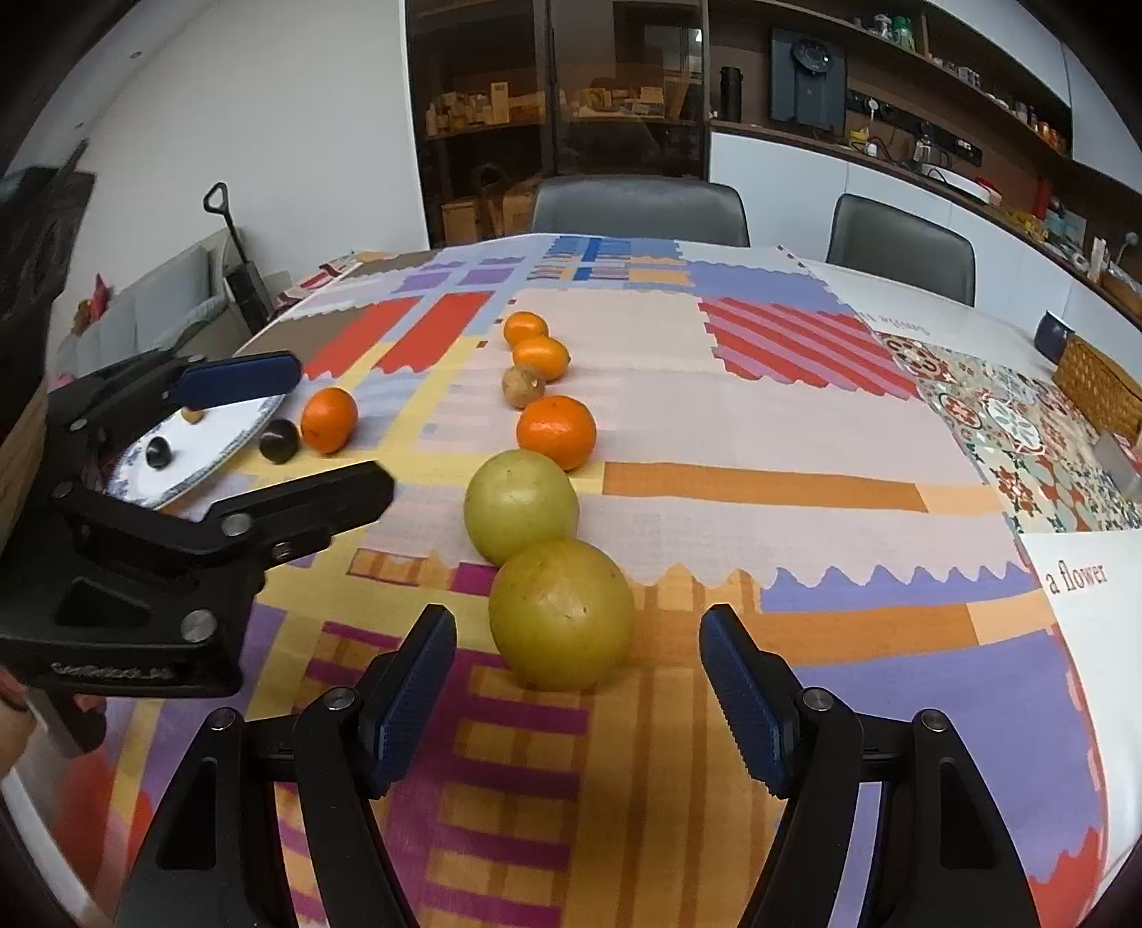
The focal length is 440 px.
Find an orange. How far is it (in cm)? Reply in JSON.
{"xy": [557, 427], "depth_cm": 20.9}
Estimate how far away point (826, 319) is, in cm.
39.0
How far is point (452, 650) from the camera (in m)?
0.110
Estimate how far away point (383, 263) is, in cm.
61.2
